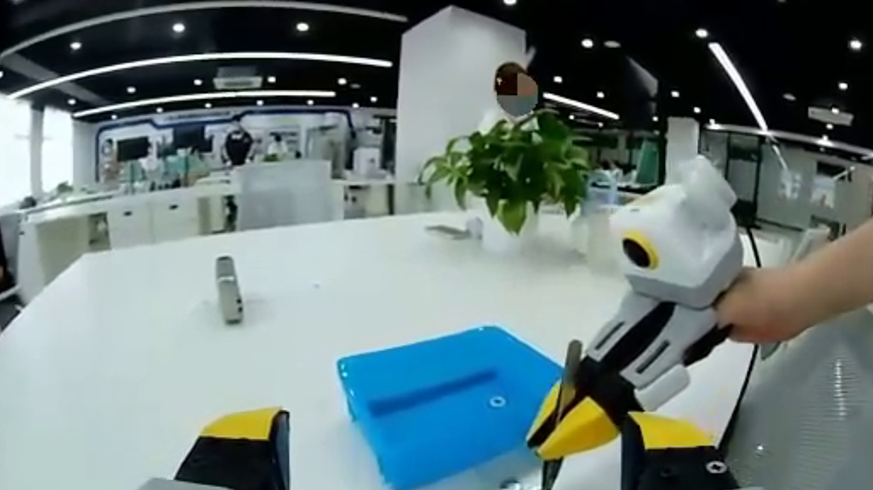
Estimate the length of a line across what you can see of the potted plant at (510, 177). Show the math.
Real size ≈ 32.4 cm
Edges: (454, 198), (584, 150)
Size in the image = √((584 - 454)² + (198 - 150)²) = 139 px
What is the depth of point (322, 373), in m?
0.348
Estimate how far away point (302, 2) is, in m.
2.705
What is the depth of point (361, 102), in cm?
484.6
